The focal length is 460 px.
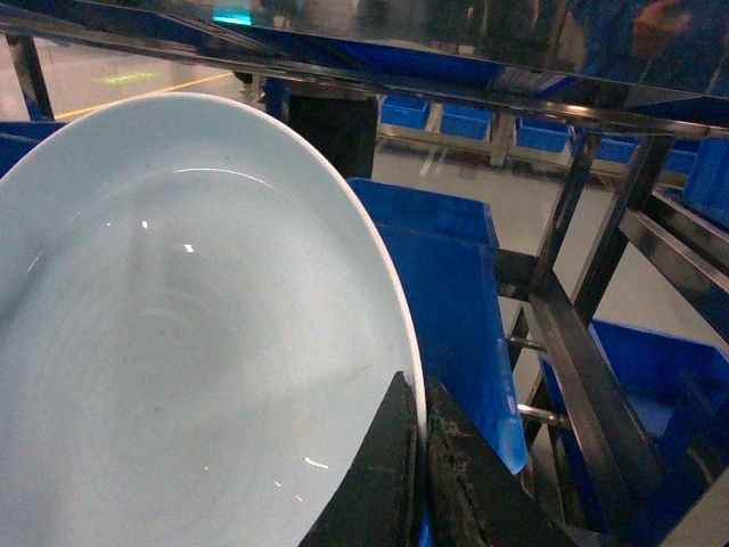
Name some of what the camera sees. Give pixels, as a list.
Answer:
- blue tray (450, 313)
- top rail (456, 86)

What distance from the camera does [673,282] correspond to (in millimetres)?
677

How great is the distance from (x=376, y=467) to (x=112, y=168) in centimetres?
12.4

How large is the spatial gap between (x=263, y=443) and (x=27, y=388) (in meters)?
0.083

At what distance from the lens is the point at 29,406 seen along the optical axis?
14.1 centimetres

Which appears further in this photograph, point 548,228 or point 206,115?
point 548,228

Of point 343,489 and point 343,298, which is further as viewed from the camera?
point 343,298

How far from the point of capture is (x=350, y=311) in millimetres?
114

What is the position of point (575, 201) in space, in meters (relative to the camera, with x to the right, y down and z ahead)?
(0.437, -0.177, 0.965)

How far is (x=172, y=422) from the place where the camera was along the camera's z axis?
0.132m

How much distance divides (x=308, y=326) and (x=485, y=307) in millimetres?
364

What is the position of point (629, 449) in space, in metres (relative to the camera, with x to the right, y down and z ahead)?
(0.305, 0.194, 0.532)

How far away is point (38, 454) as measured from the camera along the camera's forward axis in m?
0.137

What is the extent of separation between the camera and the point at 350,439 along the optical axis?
0.359 ft

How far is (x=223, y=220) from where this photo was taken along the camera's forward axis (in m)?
0.135

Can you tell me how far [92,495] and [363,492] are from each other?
10.7 cm

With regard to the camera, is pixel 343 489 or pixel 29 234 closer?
pixel 343 489

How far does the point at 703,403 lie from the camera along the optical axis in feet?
2.257
